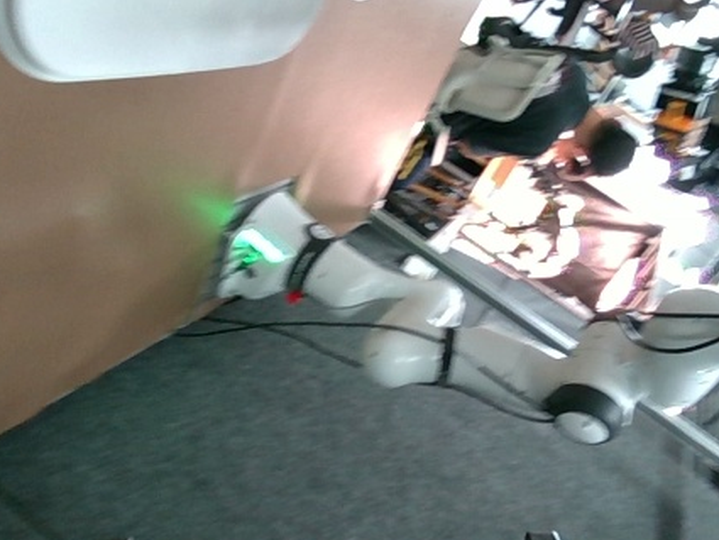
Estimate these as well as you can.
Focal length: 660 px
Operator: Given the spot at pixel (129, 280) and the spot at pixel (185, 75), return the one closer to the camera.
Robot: The spot at pixel (185, 75) is closer.
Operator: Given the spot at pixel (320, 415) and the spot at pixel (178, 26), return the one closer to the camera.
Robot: The spot at pixel (178, 26) is closer.
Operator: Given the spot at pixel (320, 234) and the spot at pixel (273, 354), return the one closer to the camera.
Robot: The spot at pixel (320, 234) is closer.
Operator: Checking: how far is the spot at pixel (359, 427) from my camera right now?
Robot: About 49.3 in.
